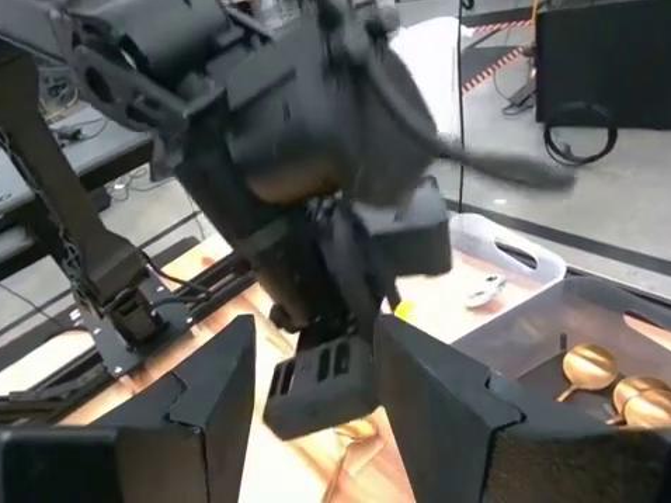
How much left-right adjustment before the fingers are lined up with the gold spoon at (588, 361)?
25.2 cm right to line up with the gold spoon at (588, 361).

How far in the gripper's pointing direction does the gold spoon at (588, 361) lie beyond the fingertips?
The gold spoon at (588, 361): 23.1 cm.

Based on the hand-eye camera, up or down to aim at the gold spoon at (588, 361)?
The answer is down.

